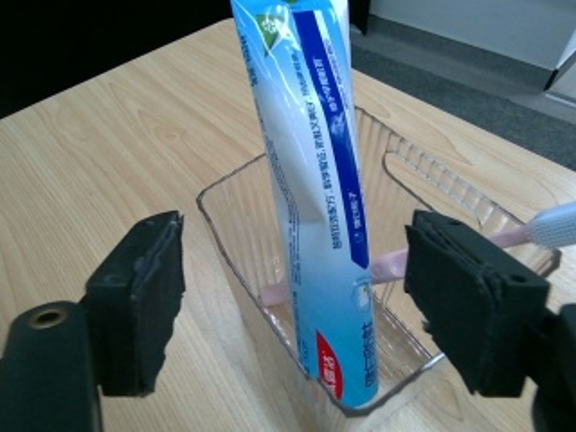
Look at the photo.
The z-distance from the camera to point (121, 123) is 38.5 cm.
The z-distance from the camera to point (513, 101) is 134.5 cm.
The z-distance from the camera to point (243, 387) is 21.9 cm.
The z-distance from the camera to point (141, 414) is 21.1 cm.
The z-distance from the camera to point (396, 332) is 23.6 cm.
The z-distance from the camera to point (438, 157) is 33.1 cm.
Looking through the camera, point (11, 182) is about 33.7 cm away.
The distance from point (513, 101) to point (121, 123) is 135.8 cm.
